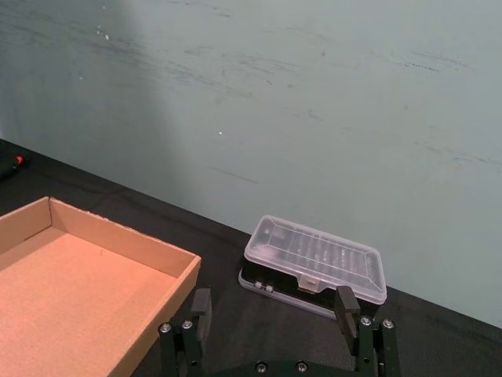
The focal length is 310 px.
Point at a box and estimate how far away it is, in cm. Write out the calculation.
Position in the image: (296, 263)
Endpoints: (245, 248), (386, 293)
Span in the image = sqrt((386 - 245)^2 + (293 - 248)^2) = 148 px
True span ≈ 15.5 cm
Distance = focal length * true span / span in the image = 310 * 15.5 / 148 = 32.5 cm
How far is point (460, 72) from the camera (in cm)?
50.3
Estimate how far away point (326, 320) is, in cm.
33.7
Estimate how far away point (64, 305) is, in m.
0.281
